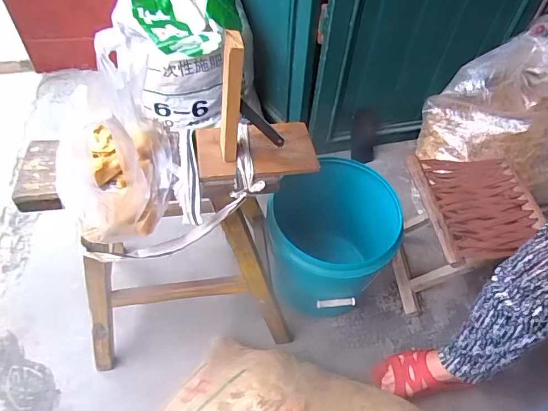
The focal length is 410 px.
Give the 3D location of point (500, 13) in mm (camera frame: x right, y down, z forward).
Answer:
(574, -486, 996)

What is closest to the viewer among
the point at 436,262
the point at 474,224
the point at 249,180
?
the point at 249,180

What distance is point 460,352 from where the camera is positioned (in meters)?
0.721

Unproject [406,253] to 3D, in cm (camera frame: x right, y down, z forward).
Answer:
(34.5, 12.4, 103.4)

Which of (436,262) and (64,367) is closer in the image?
(64,367)

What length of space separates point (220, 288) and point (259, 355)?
137mm

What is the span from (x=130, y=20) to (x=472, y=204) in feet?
2.942

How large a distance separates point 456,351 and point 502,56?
0.710 metres

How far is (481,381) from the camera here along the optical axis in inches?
27.87

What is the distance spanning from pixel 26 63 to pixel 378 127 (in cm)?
116.9

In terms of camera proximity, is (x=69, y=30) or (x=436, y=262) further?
(x=69, y=30)

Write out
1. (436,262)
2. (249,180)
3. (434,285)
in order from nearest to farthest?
1. (249,180)
2. (434,285)
3. (436,262)

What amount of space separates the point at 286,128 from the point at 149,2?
63.8 centimetres

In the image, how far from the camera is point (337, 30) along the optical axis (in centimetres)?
91.4

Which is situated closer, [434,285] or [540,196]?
[434,285]

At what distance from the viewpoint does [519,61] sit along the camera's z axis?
3.121ft

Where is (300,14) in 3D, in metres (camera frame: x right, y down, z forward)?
(0.063, -0.450, 0.958)

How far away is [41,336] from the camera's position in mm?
878

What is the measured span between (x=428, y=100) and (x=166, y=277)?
2.699 ft

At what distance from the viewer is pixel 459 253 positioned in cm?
73.9

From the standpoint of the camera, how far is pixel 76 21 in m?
1.263

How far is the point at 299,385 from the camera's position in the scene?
2.095 ft

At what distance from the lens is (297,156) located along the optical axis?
60.0 centimetres
